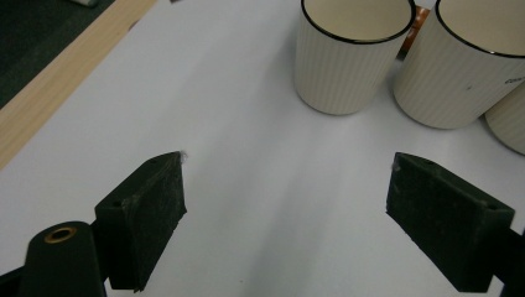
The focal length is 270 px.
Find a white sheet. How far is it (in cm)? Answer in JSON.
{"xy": [248, 154], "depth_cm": 26.0}
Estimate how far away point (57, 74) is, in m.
0.352
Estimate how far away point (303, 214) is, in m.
0.231
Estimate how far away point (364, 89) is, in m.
0.240
